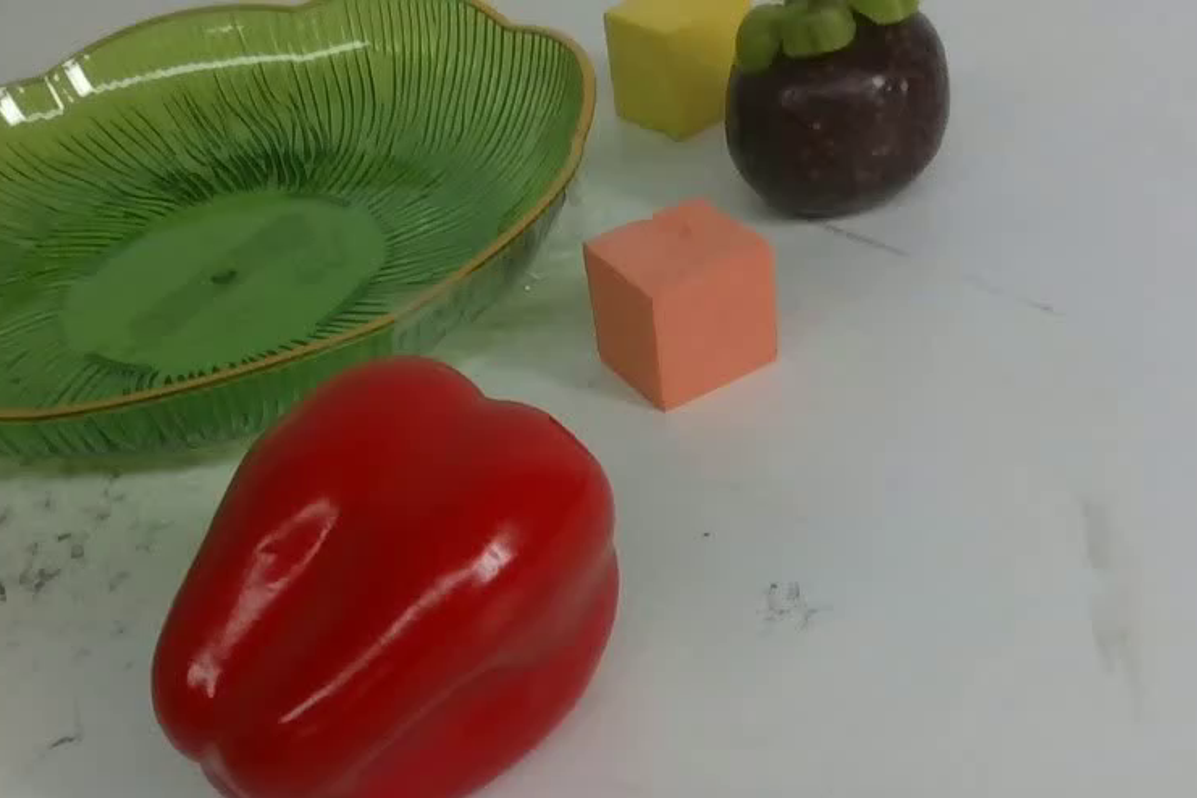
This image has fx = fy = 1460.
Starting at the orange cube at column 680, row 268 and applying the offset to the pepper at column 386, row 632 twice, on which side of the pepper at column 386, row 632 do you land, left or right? left
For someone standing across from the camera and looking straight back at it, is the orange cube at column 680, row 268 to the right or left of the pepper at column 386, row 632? left
